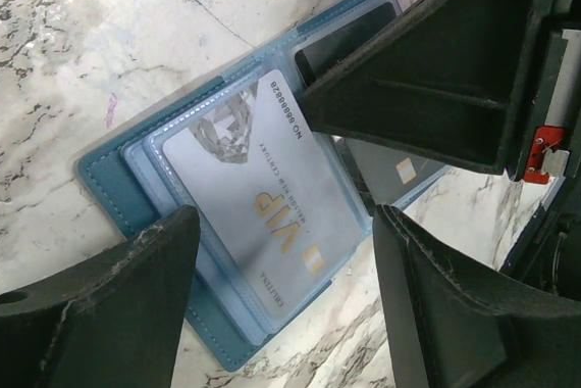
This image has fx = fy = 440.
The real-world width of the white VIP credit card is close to 54 mm.
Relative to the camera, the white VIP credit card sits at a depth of 164 mm.
